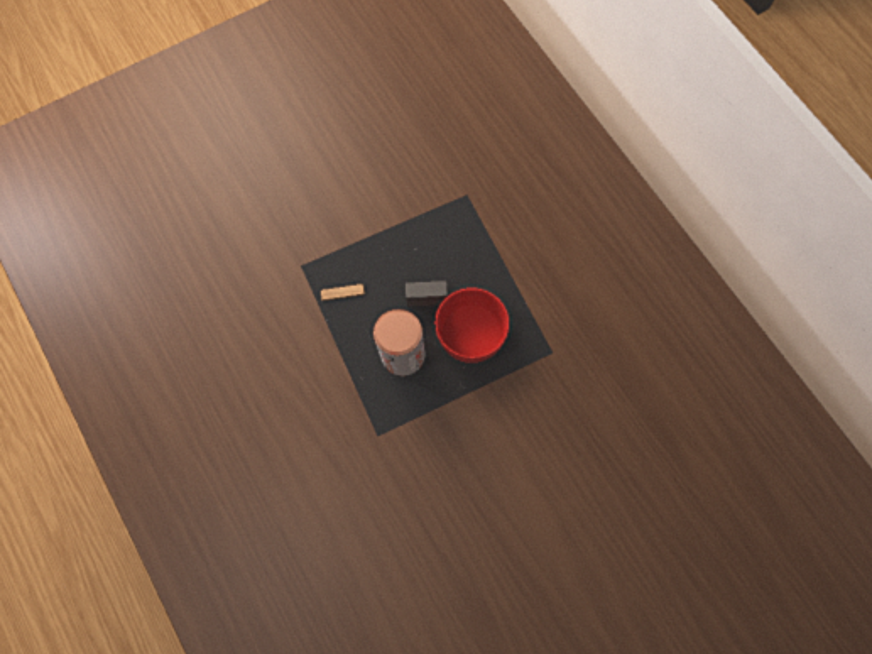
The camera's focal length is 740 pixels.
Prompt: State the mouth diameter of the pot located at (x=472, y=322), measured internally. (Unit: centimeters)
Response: 10.4

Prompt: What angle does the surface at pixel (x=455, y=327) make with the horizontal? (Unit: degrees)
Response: 1

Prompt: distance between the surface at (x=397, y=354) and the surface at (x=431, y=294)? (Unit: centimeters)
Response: 14.5

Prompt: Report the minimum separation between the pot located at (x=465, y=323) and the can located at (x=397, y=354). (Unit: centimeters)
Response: 2.3

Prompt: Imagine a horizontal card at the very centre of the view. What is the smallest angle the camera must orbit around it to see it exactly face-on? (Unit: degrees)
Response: 18

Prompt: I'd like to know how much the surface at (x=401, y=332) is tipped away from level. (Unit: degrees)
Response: 0

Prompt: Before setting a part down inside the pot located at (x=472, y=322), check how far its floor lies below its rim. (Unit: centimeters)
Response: 5.2

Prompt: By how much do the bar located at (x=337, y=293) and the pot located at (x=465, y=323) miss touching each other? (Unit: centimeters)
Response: 12.9

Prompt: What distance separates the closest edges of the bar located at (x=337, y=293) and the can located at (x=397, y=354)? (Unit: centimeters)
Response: 8.5

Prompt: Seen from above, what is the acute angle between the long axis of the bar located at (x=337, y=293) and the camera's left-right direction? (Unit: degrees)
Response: 9

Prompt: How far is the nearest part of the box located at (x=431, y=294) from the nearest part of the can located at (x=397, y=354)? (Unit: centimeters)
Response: 4.6

